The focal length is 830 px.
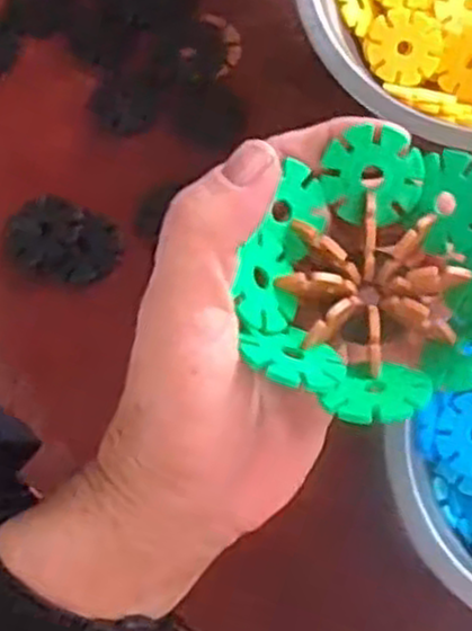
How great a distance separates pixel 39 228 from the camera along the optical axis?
1.238 feet

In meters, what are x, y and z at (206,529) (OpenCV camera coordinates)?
(-0.008, 0.063, 0.244)

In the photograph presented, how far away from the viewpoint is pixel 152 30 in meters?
0.390

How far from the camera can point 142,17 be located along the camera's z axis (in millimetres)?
391

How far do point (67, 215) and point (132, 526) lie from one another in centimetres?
17.9

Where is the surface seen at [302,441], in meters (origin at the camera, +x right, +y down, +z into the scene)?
(0.022, 0.040, 0.263)

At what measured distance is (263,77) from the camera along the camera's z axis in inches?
14.89

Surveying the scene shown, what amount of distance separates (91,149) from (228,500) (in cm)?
20.6

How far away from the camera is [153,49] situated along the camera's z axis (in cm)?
38.9

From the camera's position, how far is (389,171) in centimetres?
25.6

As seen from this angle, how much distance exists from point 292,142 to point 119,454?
10.9 centimetres

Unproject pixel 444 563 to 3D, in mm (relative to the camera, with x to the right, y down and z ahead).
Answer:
(73, 87, 280)

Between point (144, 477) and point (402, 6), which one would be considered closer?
point (144, 477)

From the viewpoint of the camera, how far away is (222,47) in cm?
38.3

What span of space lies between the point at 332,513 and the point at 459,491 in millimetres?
52

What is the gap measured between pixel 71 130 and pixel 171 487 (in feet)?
0.694

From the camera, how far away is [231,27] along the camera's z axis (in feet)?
1.263

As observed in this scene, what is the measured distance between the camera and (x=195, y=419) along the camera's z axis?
0.227 metres

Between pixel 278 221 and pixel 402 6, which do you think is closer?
pixel 278 221

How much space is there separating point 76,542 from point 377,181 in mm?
139
